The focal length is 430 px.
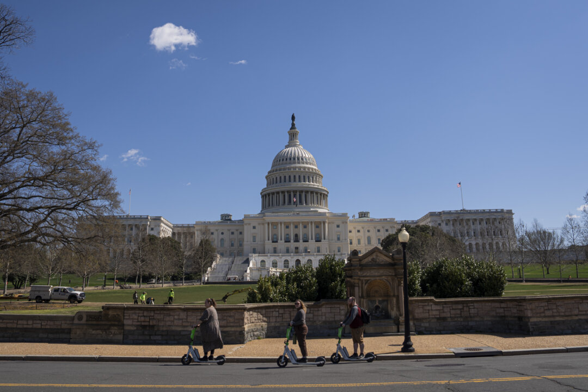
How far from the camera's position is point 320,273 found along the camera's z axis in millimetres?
24938

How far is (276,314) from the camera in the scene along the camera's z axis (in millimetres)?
18500

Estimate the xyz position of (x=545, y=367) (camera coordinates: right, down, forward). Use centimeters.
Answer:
(647, 440, 1102)

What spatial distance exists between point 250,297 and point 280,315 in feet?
18.4

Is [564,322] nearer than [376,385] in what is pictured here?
No

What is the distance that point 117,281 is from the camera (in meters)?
77.1

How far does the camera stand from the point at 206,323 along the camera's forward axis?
40.3 feet

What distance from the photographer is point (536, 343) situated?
49.9 ft

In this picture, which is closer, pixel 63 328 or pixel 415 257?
pixel 63 328

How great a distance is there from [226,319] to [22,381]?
7.54 m

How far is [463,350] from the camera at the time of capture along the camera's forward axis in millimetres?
14148

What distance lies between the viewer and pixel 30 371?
37.1ft

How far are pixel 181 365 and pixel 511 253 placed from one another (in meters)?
70.0

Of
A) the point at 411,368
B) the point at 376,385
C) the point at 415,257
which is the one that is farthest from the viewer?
the point at 415,257

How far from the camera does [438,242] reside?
71.8 metres

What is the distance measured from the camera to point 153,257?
78438mm

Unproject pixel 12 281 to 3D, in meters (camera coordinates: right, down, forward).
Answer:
(-45.33, 13.71, 69.00)

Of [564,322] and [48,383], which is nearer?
[48,383]

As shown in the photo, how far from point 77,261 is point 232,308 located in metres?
17.3

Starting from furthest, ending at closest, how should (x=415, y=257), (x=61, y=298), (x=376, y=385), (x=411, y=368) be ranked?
(x=415, y=257) > (x=61, y=298) > (x=411, y=368) > (x=376, y=385)

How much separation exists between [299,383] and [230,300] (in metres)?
27.0

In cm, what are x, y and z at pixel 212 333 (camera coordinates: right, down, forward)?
(-232, 392, 1223)

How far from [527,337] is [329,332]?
25.4 feet
